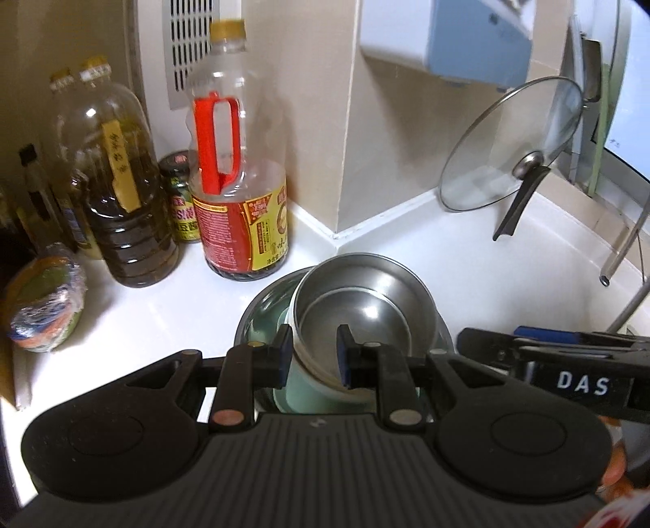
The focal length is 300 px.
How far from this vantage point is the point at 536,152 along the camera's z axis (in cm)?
36.4

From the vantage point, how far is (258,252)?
0.345 m

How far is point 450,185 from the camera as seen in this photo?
0.491 m

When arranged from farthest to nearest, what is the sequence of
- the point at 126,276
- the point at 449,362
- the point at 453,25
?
1. the point at 126,276
2. the point at 453,25
3. the point at 449,362

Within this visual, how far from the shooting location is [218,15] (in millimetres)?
303

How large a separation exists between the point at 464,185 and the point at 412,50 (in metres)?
0.404

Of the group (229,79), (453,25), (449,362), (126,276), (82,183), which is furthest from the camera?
(126,276)

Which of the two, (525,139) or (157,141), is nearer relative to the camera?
(157,141)

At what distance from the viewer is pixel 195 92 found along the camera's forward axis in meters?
0.233

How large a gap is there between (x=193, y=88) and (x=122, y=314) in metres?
0.277

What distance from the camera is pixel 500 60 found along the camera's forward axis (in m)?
0.239

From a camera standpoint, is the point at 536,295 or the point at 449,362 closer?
the point at 449,362

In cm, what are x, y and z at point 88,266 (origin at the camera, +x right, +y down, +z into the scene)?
(-35.6, 1.2, 37.5)

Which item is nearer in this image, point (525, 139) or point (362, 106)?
point (362, 106)

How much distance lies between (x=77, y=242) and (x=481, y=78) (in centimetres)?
57.0

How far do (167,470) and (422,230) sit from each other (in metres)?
0.486

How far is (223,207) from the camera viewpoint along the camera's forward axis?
294mm

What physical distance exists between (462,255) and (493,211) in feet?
0.651

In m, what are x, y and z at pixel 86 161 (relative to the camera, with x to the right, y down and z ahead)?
(-0.243, -0.103, 0.240)

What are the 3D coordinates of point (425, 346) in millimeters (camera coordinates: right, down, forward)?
(80, 65, 210)

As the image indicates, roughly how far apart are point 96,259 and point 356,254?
400mm

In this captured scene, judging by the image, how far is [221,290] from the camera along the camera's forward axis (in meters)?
0.365

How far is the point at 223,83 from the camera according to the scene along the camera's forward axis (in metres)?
0.234
